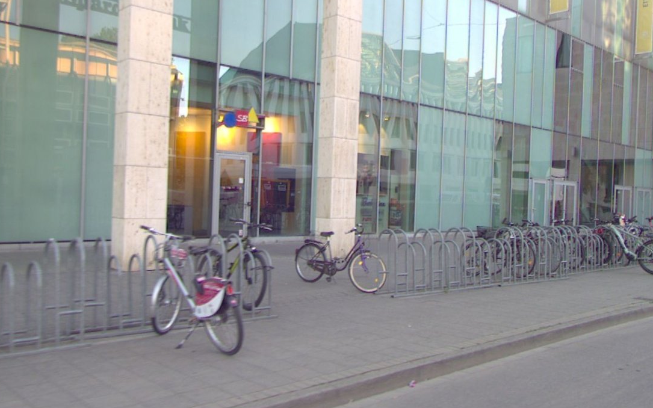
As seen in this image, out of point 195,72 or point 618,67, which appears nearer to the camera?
point 195,72

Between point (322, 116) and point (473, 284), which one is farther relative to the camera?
point (322, 116)

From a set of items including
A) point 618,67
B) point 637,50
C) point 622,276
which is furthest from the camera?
point 618,67

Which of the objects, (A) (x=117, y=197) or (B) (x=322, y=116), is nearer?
(A) (x=117, y=197)

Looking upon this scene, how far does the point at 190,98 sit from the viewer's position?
18.4 m

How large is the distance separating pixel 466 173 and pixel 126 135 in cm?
1577

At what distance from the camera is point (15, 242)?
12063 mm

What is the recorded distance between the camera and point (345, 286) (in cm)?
988

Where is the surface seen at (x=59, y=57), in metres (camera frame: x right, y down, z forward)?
(-5.81, -3.07, 12.57)

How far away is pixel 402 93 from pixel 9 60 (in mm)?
12594

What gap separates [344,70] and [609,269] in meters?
7.27

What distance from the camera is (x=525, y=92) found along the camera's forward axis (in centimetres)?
2629

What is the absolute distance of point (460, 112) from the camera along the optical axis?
22.9 m

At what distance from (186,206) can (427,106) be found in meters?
9.20

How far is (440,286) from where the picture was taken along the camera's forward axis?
1018 centimetres

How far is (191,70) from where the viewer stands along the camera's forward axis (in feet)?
60.2

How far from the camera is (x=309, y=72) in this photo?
17.6m

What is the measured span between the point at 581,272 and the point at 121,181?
9.36 metres

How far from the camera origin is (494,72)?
24.5 metres

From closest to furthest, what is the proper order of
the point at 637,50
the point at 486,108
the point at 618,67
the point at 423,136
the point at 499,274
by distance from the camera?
the point at 499,274, the point at 423,136, the point at 486,108, the point at 637,50, the point at 618,67

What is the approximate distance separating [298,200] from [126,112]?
1585 centimetres

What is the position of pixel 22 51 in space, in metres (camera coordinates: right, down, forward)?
(-6.37, -3.08, 12.03)

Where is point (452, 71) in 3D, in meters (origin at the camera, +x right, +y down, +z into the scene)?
(4.67, -4.72, 22.55)
